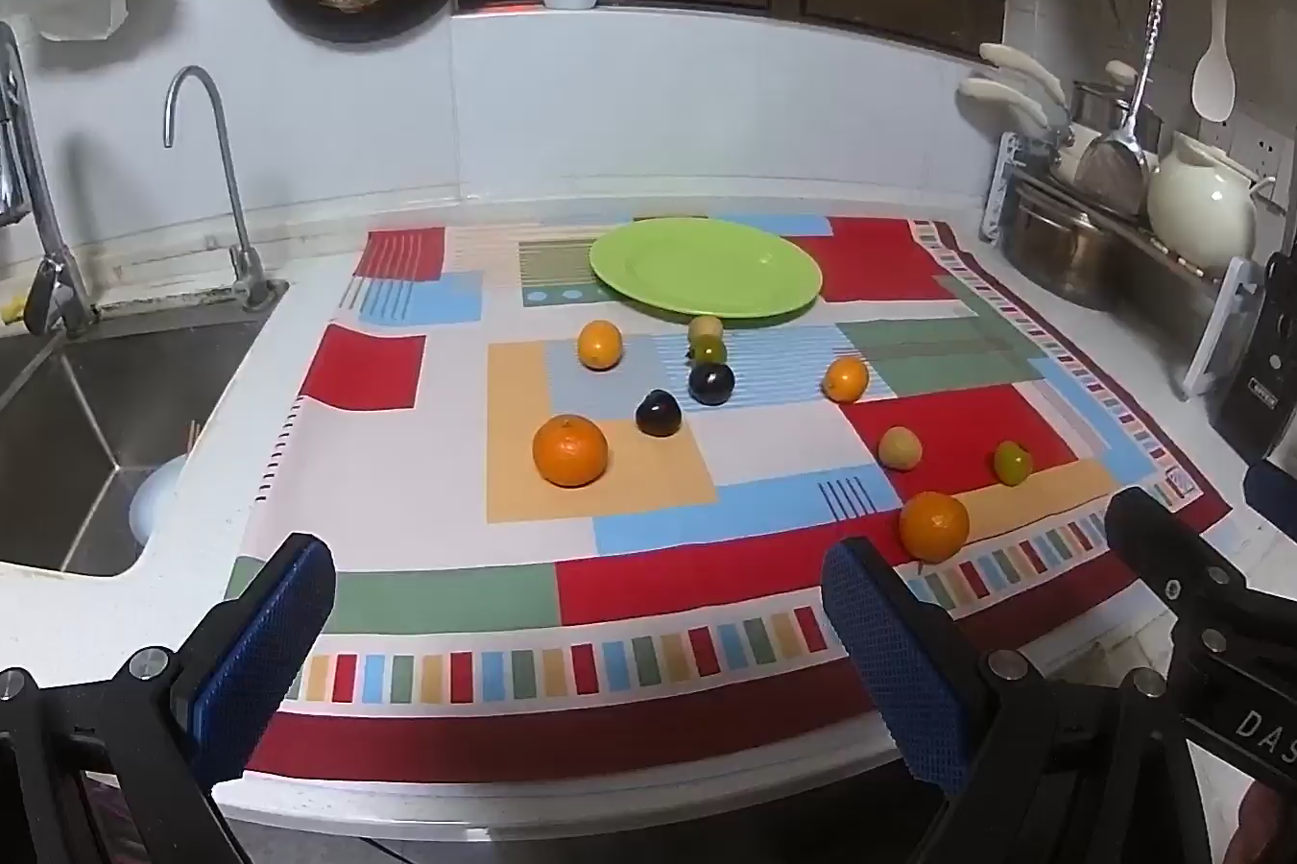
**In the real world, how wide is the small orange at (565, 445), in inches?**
Somewhere near 1.6 in.

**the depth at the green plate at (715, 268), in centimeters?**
Its depth is about 56.0 cm.

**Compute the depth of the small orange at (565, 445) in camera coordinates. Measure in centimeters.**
That's 31.6 cm.

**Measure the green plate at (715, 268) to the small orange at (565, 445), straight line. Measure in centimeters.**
That's roughly 31.5 cm.

